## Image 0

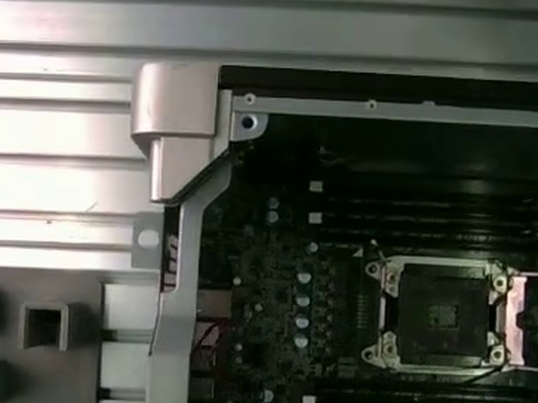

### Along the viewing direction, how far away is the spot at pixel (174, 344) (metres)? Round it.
0.23

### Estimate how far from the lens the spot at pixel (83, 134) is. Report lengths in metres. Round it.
0.42

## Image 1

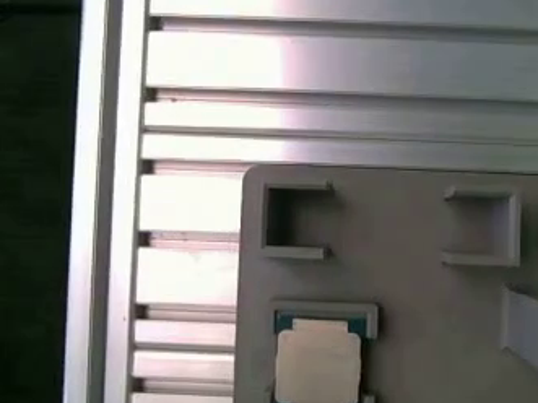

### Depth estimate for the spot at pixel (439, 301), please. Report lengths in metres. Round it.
0.34

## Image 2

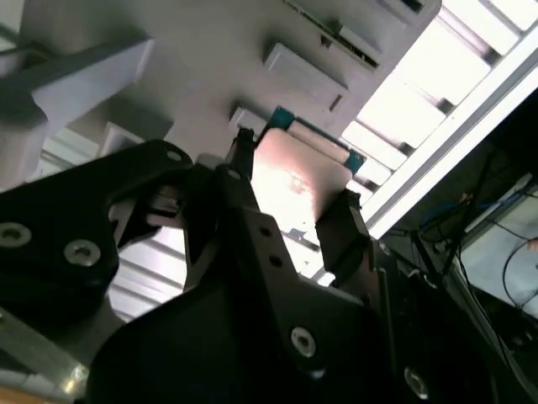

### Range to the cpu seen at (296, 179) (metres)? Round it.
0.14

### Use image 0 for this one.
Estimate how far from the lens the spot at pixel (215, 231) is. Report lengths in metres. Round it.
0.38

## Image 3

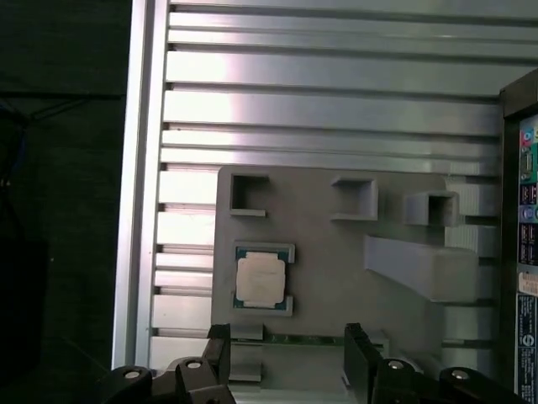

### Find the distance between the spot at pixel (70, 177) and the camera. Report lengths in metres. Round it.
1.18

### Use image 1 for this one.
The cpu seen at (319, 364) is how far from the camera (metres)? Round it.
0.33

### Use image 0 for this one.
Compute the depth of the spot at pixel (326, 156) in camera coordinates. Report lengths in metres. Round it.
0.35

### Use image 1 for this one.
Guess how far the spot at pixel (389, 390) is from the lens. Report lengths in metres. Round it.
0.34

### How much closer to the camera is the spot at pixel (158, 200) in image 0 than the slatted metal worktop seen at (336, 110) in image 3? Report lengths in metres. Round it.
0.08

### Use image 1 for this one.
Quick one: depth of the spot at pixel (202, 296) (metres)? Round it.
0.36

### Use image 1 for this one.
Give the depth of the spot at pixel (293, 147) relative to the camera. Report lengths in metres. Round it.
0.36

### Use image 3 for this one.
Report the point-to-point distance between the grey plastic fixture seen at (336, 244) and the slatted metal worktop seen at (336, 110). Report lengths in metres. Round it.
0.13

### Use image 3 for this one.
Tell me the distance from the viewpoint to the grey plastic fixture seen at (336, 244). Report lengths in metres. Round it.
0.32

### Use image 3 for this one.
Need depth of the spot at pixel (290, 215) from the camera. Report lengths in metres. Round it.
0.32

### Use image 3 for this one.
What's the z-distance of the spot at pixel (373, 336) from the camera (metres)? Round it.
0.30

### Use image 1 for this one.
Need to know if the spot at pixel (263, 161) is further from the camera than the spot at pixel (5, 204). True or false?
False.

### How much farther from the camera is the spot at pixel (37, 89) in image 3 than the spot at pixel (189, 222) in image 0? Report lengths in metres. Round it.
0.96

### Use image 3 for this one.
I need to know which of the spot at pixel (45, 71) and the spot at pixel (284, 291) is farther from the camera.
spot at pixel (45, 71)

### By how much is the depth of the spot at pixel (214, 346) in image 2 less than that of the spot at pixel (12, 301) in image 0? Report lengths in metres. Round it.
0.33

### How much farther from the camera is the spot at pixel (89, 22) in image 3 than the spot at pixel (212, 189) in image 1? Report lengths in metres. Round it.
0.86

